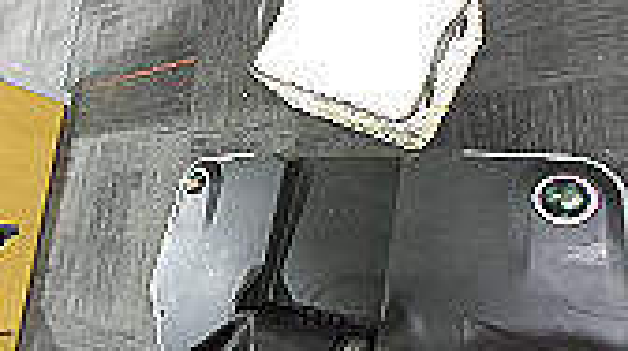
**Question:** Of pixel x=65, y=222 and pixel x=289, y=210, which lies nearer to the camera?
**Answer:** pixel x=289, y=210

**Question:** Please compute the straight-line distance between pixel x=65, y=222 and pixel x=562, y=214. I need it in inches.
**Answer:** 59.4

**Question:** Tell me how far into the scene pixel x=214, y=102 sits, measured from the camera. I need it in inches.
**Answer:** 39.6

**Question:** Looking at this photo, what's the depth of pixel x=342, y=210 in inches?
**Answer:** 19.7

